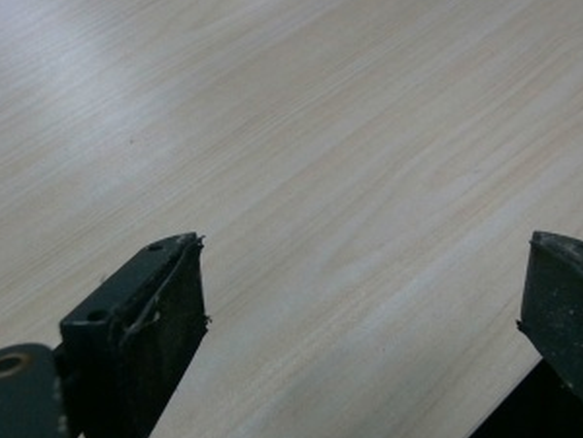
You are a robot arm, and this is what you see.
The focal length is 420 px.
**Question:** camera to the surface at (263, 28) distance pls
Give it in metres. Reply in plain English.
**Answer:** About 0.239 meters.

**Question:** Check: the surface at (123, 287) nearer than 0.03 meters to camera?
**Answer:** no

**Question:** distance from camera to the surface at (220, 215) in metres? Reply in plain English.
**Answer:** That's 0.169 meters.

